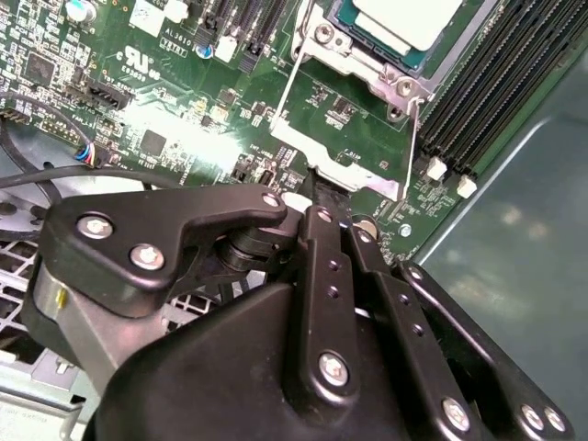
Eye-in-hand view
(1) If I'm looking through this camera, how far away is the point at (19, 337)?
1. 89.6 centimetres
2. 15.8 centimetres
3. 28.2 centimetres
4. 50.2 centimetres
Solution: 2
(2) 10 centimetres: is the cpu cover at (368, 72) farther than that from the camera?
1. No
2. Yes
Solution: 2
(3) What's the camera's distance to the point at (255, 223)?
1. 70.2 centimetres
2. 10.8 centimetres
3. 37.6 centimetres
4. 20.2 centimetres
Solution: 2
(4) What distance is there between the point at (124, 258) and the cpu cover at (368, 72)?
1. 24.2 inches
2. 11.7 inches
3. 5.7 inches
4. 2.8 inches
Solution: 3
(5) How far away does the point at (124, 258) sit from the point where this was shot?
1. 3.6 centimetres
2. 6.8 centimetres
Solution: 2
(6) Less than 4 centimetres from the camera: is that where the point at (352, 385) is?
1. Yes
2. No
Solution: 2
